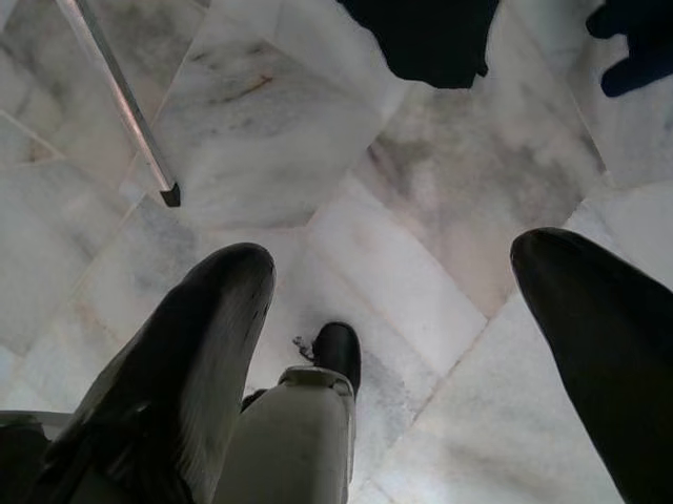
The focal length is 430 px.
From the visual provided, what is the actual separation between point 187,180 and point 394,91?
1.160 ft

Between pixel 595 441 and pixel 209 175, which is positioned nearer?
pixel 595 441

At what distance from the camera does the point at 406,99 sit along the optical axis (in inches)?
25.56

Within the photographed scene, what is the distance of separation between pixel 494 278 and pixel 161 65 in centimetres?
62.6

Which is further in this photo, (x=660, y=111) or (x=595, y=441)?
(x=660, y=111)

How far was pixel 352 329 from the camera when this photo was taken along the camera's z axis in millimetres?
654

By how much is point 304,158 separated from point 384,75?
7.00 inches

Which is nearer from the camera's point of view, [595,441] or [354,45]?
[595,441]

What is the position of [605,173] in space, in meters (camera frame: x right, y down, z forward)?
(0.407, -0.113, 0.637)

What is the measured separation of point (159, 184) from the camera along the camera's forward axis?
645mm

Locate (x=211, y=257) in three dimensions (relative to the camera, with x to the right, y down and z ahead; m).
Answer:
(-0.026, 0.002, 0.089)

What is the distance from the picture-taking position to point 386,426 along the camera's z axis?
651 millimetres

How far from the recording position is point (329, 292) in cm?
65.6

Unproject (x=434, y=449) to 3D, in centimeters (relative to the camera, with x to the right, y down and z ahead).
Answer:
(15.0, 31.1, 64.8)

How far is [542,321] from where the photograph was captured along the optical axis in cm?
9.1

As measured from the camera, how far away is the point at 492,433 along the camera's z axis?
0.643 m

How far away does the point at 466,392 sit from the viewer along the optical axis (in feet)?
2.118

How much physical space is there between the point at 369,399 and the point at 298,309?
0.584 ft

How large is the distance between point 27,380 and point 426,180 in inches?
28.46

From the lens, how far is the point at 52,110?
27.01 inches

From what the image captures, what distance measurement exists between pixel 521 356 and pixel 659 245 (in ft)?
0.886
